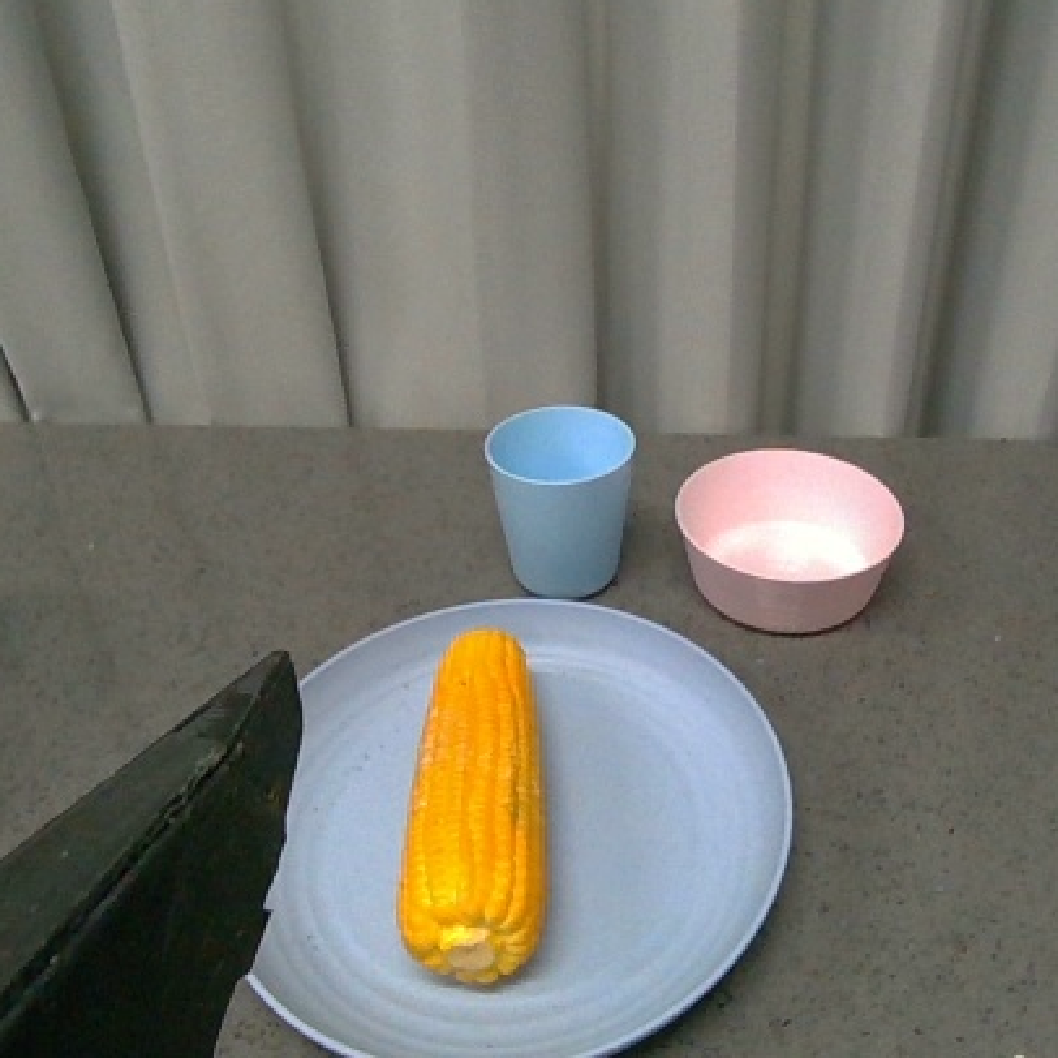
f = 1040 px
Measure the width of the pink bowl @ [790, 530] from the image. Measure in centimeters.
11.3 centimeters
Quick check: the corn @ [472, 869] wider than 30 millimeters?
Yep.
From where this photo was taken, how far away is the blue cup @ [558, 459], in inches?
That's 22.4 inches.
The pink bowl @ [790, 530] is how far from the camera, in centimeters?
About 59.5 centimeters from the camera.
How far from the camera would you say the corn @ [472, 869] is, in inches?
The depth is 13.8 inches.
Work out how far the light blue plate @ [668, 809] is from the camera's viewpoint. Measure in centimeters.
Roughly 42.7 centimeters from the viewpoint.
